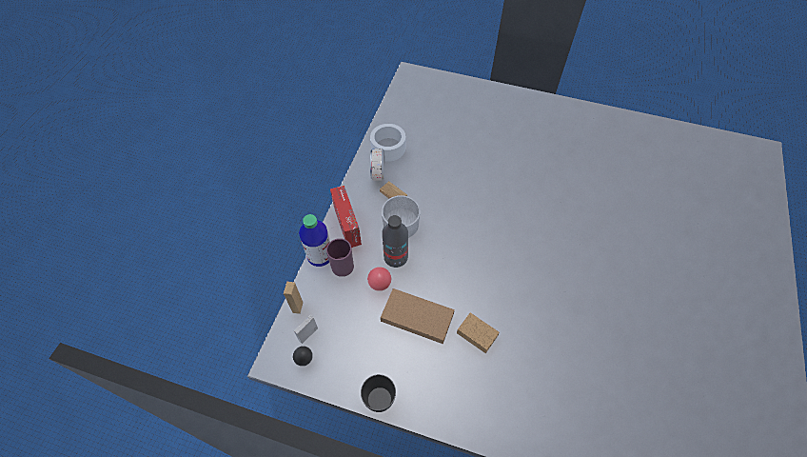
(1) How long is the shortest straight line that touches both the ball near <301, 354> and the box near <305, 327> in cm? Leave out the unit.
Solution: 1.4
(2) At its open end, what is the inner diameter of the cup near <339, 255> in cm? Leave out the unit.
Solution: 5.3
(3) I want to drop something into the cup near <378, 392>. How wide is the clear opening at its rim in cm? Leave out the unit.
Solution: 6.8
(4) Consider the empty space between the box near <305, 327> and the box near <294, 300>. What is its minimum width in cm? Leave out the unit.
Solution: 4.6
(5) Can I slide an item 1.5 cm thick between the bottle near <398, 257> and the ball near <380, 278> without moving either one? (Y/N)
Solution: Y
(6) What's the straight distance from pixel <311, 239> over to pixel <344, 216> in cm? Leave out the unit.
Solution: 11.7
